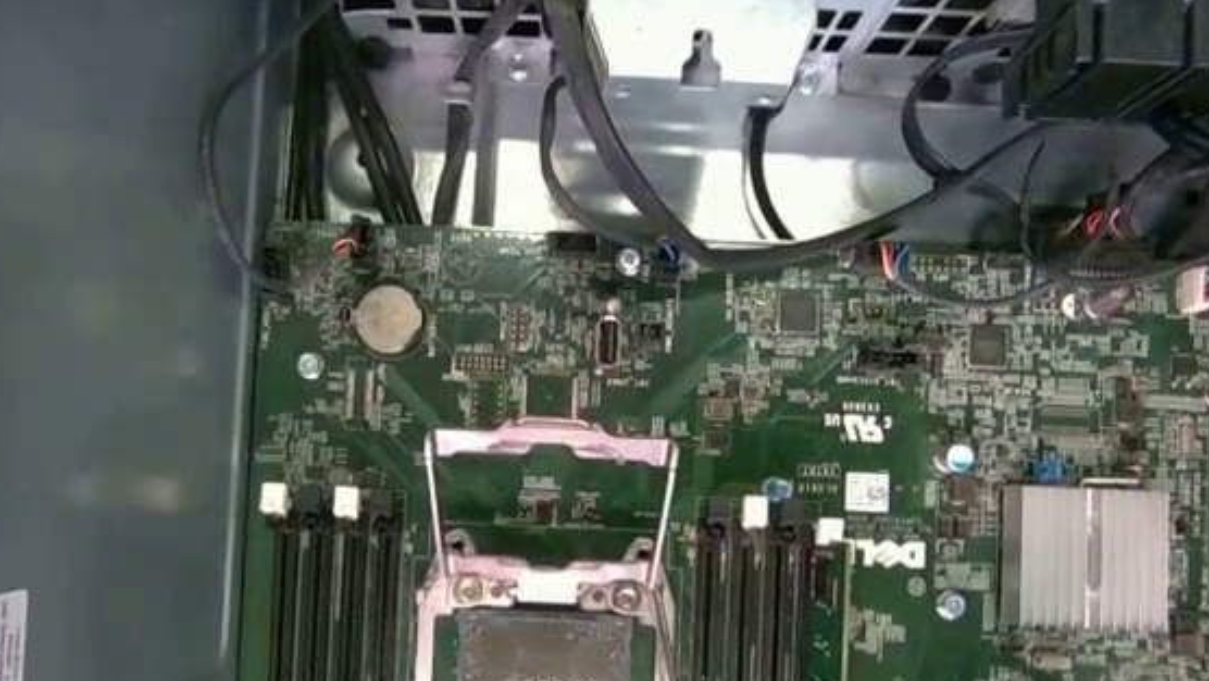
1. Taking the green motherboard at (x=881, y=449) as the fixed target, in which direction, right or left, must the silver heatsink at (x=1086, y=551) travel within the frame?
Left
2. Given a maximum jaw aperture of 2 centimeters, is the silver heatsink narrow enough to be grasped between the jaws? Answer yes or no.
No
